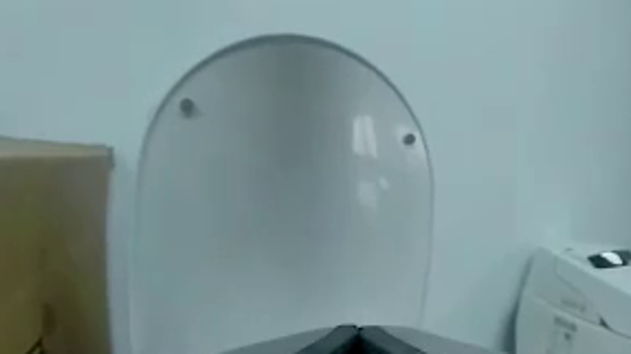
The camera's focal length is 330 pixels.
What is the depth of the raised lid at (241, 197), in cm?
38.7
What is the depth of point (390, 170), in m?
0.413
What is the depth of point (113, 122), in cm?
48.4
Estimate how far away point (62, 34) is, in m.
0.443
